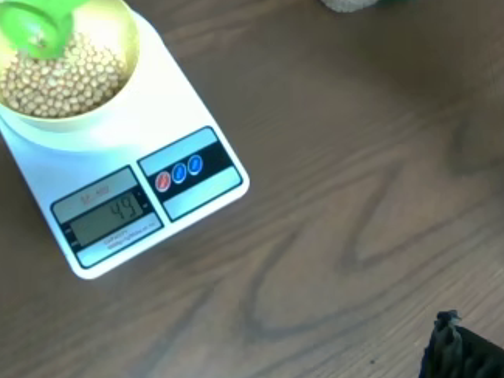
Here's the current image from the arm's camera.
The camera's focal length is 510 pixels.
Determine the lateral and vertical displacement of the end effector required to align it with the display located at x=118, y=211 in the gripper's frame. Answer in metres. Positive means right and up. [-0.055, -0.115]
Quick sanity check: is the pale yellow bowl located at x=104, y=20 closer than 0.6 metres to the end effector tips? yes
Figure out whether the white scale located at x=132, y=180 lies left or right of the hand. left
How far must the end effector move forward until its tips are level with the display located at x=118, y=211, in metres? 0.253
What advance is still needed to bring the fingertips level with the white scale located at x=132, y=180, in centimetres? 27.0
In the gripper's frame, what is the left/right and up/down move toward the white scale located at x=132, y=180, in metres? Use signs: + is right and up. [-0.046, -0.098]
